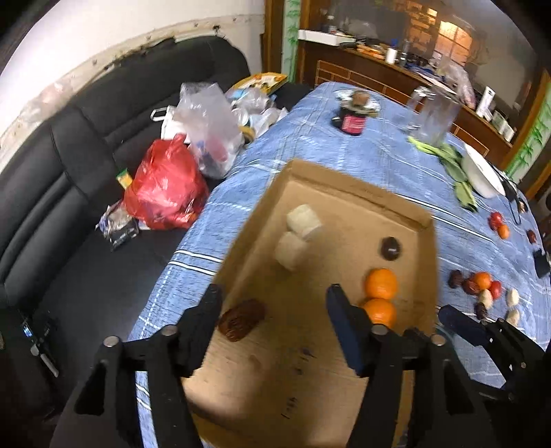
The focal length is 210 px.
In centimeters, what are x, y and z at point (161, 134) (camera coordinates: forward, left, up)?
(69.4, 45.1, 39.0)

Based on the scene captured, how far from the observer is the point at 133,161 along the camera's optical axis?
658mm

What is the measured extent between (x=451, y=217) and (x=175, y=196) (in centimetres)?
60.4

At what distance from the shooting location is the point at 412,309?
188 mm

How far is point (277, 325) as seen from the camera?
17.8cm

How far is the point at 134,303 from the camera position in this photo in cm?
48.5

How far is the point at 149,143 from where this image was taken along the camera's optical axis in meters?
0.684

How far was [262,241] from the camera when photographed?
22.4cm

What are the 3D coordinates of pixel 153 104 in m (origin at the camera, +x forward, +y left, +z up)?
(0.648, 0.498, 0.526)

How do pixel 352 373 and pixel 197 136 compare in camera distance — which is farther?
pixel 197 136

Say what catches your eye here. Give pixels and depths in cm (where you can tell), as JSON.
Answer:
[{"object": "clear glass", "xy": [435, 119]}, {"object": "dark jar", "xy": [353, 120], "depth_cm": 32.5}, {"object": "dark chestnut-like fruit", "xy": [391, 248], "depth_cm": 20.7}, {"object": "black sofa", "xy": [69, 172]}, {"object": "red-brown date", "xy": [242, 318], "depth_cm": 15.6}, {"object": "shallow cardboard tray", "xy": [347, 182], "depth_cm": 23.9}]

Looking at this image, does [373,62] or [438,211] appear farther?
[373,62]

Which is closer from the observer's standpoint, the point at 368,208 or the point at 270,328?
the point at 270,328

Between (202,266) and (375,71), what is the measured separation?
104.5 cm

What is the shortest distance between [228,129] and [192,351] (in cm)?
67.8

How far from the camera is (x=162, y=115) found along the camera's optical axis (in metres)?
0.646

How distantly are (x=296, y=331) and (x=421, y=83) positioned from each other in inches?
39.98

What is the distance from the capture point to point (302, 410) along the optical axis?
0.136 meters
